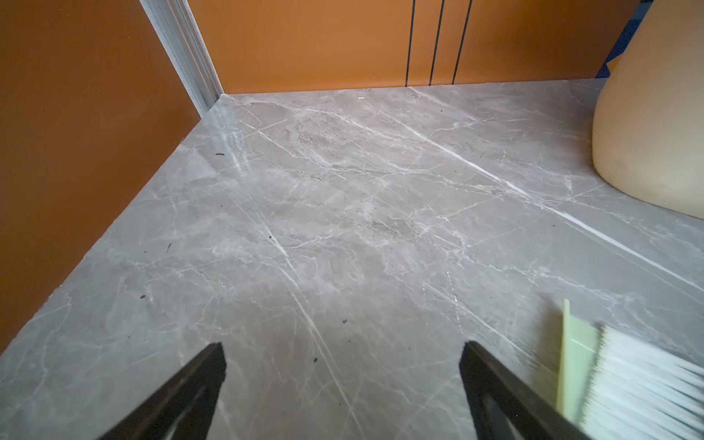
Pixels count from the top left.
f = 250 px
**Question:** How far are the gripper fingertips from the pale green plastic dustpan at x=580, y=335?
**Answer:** About 15.3 centimetres from the pale green plastic dustpan at x=580, y=335.

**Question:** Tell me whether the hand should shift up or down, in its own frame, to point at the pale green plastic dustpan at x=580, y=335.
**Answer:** In the gripper frame, the vertical direction toward the pale green plastic dustpan at x=580, y=335 is down.

